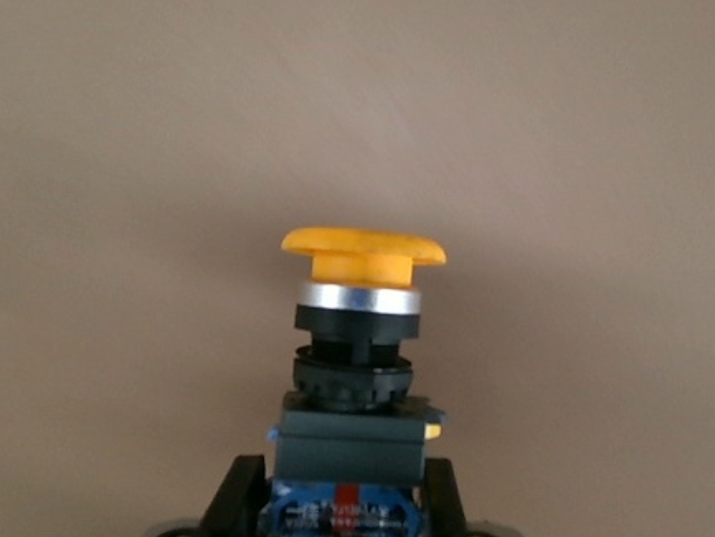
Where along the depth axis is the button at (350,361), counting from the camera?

approximately 0.150 m

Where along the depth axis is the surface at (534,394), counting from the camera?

approximately 0.313 m

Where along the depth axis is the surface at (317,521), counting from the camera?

approximately 0.139 m

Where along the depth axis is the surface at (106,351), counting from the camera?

approximately 0.320 m

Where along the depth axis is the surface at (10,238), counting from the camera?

approximately 0.314 m

